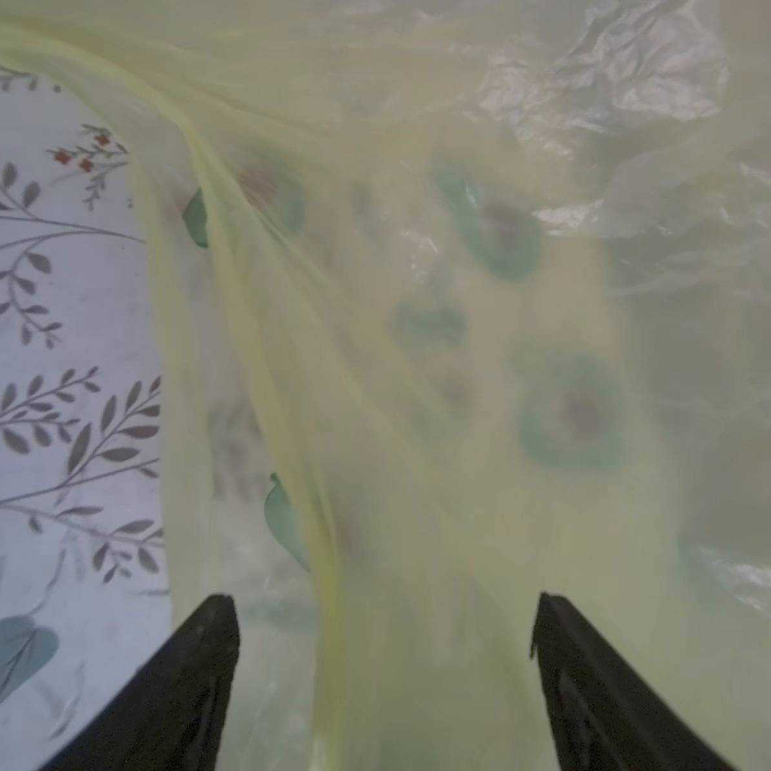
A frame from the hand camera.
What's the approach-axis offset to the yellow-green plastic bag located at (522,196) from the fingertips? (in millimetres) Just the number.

137

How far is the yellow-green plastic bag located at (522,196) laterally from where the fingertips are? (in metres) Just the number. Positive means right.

0.057

